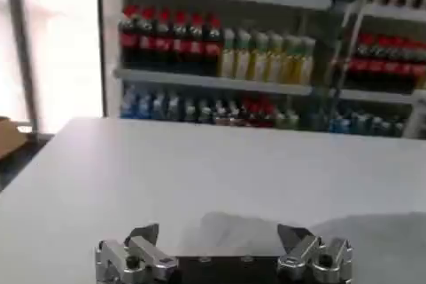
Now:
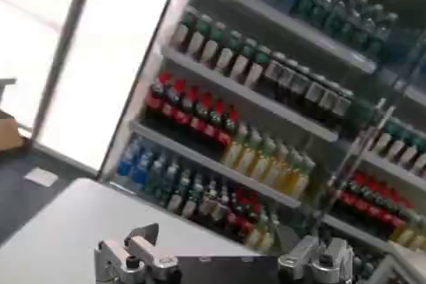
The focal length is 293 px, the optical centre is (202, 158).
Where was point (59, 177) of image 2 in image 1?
hidden
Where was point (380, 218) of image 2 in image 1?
[399, 73]
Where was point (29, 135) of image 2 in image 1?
[30, 129]
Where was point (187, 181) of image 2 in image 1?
[192, 109]
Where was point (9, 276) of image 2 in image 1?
[32, 207]
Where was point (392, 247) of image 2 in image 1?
[420, 95]
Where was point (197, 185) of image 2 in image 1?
[204, 108]
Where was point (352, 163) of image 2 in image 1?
[353, 26]
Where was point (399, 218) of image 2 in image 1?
[420, 65]
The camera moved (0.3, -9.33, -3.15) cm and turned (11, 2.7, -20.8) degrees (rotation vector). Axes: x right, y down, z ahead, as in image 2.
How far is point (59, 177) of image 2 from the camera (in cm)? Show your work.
Match in image 1: hidden, so can't triangulate
Depth by eye ≈ 188.4 cm
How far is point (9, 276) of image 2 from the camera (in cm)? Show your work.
Match in image 1: (32, 207)
Lens distortion: small
Corrected for the turn = (32, 207) rotated by (-11, -2.7, 20.8) degrees = (-10, 197)
Disparity in y = 197 - 276 = -79 px
Pixels from centre = 197 - 158 = 39 px
Depth = (focal length × move down - pixels from centre × move ahead) / disparity = (293 × (-9.33) - 39 × (-3.15)) / (-79) = (-2733.69 - (-122.85)) / (-79) = -2610.84 / (-79) = 33.0 cm
